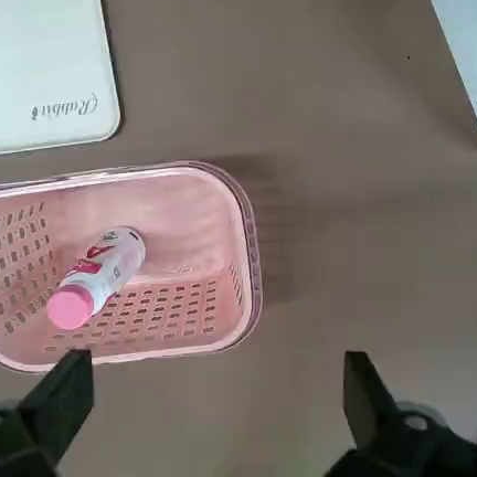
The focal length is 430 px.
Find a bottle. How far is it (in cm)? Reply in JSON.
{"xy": [93, 276], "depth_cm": 42.6}
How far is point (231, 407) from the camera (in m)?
0.651
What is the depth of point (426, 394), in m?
0.655
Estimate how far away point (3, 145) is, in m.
0.556
